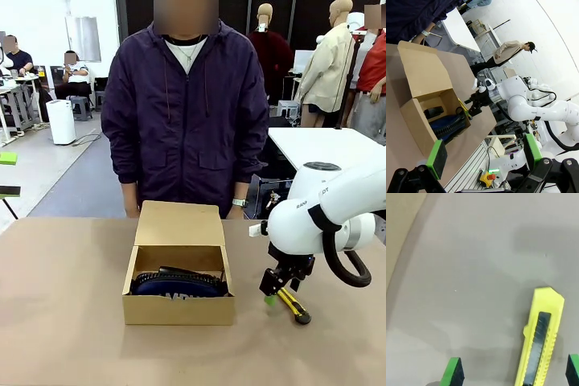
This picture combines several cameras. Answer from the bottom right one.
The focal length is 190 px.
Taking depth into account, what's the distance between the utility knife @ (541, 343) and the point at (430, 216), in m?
0.131 m
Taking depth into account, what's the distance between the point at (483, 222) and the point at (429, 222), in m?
0.042 m
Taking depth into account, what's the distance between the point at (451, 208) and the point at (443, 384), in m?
0.120 m
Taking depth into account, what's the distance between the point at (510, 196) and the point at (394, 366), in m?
0.199 m
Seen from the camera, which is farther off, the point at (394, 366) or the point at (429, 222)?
the point at (394, 366)
